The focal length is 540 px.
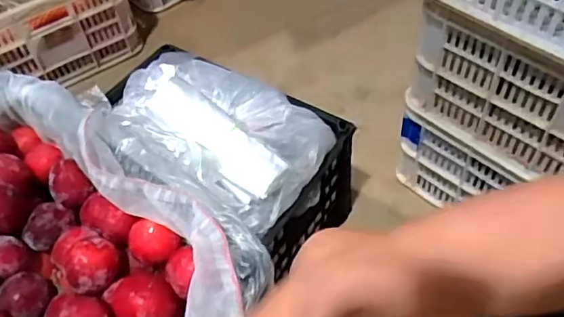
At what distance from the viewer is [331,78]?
1.301 metres

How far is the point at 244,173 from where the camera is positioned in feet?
2.890

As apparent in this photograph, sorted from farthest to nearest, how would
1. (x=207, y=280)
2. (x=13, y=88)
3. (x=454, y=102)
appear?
(x=454, y=102) → (x=13, y=88) → (x=207, y=280)

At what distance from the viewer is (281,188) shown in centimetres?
81.0

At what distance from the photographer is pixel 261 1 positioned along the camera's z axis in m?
1.729

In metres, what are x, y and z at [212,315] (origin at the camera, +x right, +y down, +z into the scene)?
(-0.057, 0.129, 0.445)

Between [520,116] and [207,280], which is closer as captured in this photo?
[207,280]

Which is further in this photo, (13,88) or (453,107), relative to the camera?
(453,107)

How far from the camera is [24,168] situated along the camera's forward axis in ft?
2.030

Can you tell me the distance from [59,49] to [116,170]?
34.13 inches

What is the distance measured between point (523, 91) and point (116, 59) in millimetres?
1037

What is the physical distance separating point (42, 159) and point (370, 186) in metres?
0.669

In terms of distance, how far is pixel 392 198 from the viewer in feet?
3.657

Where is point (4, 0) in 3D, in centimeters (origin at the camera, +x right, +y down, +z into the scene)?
(-62.6, -35.7, 121.8)

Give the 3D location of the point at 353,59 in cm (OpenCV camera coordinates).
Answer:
(17.8, -24.7, 134.0)

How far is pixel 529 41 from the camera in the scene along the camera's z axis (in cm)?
69.4

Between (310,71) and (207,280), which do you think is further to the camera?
(310,71)

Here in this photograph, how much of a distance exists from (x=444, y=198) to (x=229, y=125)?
46.8 cm

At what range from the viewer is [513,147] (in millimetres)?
844

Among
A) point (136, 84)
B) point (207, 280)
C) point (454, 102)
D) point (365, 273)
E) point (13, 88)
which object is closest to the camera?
point (365, 273)

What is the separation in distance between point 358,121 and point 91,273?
92.2cm

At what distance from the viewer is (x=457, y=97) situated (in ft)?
2.859

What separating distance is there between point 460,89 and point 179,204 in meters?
0.537
